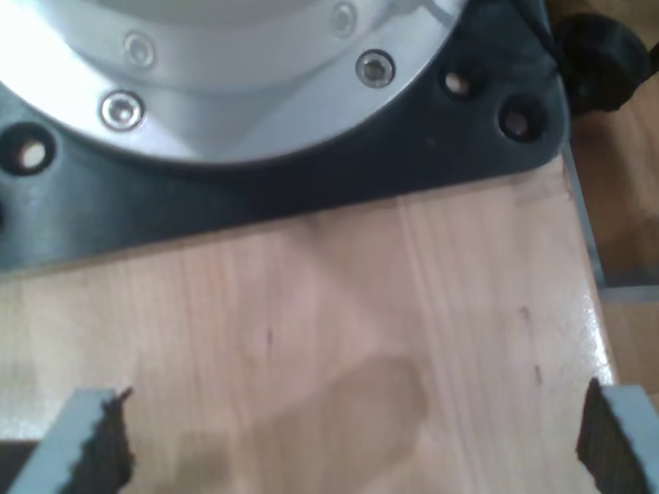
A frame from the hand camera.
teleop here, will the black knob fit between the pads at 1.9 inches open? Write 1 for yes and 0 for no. 1
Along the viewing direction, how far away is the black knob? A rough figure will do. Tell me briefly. Looks like 7 inches.
